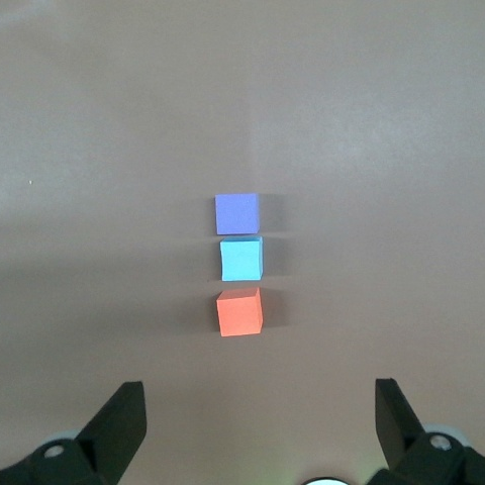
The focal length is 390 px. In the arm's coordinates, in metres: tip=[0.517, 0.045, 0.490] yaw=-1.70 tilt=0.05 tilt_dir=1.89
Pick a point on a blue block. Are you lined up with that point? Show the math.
Blue block: pixel (237, 209)
Going straight down, the gripper lands at: (289, 239)
Offset right in the image ~ -0.075 m
Offset up in the image ~ 0.054 m
Image right, in the arm's axes = (cos(yaw), sin(yaw)) = (cos(-1.70), sin(-1.70)) = (-0.129, -0.992)
Image up, in the arm's axes = (-sin(yaw), cos(yaw)) = (0.992, -0.129)
Move = offset right * image right + offset up * image up = -0.075 * (-0.129, -0.992) + 0.054 * (0.992, -0.129) = (0.063, 0.067) m
New position = tip + move = (0.517, 0.045) + (0.063, 0.067) = (0.580, 0.112) m
Length of the move = sqrt(0.063**2 + 0.067**2) = 0.092 m
Lined up (within 0.02 m)? 0.092 >= 0.02, so no
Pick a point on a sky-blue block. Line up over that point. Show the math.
Sky-blue block: pixel (241, 253)
Going straight down, the gripper lands at: (289, 239)
Offset right in the image ~ -0.071 m
Offset up in the image ~ -0.013 m
Image right, in the arm's axes = (cos(yaw), sin(yaw)) = (cos(-1.70), sin(-1.70)) = (-0.129, -0.992)
Image up, in the arm's axes = (-sin(yaw), cos(yaw)) = (0.992, -0.129)
Move = offset right * image right + offset up * image up = -0.071 * (-0.129, -0.992) + (-0.013) * (0.992, -0.129) = (-0.004, 0.072) m
New position = tip + move = (0.517, 0.045) + (-0.004, 0.072) = (0.513, 0.117) m
Length of the move = sqrt((-0.004)**2 + 0.072**2) = 0.072 m
Already lined up (within 0.02 m)? 0.072 >= 0.02, so no
